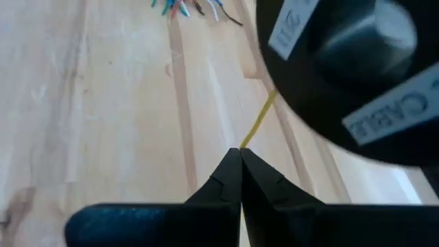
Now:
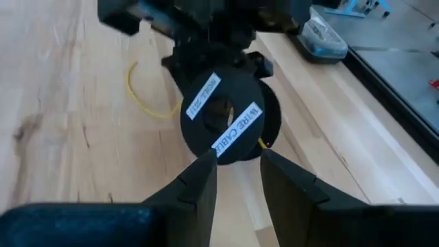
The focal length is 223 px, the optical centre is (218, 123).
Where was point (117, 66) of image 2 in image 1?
[126, 110]
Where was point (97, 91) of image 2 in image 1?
[102, 150]
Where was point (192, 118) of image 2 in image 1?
moved
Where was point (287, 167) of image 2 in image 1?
on the gripper
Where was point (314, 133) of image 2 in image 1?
hidden
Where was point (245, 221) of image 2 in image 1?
out of view
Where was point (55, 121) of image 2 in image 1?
[50, 197]
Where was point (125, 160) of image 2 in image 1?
out of view
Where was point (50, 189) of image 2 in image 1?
out of view
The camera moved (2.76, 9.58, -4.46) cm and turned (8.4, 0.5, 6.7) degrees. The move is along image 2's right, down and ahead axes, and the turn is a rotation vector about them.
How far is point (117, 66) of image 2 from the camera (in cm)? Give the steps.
Match in image 1: (126, 110)
Lens distortion: small
With the camera's turn undone = (126, 110) rotated by (-8.4, -0.5, -6.7) degrees = (124, 154)
Disparity in y = 154 - 66 = 88 px
Pixels from centre = 154 - 123 = 31 px
Depth = (focal length × move down - pixels from centre × move ahead) / disparity = (223 × 9.58 - 31 × (-4.46)) / 88 = (2136.34 - (-138.26)) / 88 = 2274.6 / 88 = 25.8 cm
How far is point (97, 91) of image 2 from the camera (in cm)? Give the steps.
Match in image 1: (102, 150)
Lens distortion: small
With the camera's turn undone = (102, 150) rotated by (-8.4, -0.5, -6.7) degrees = (102, 198)
Disparity in y = 198 - 91 = 107 px
Pixels from centre = 198 - 123 = 75 px
Depth = (focal length × move down - pixels from centre × move ahead) / disparity = (223 × 9.58 - 75 × (-4.46)) / 107 = (2136.34 - (-334.5)) / 107 = 2470.84 / 107 = 23.1 cm
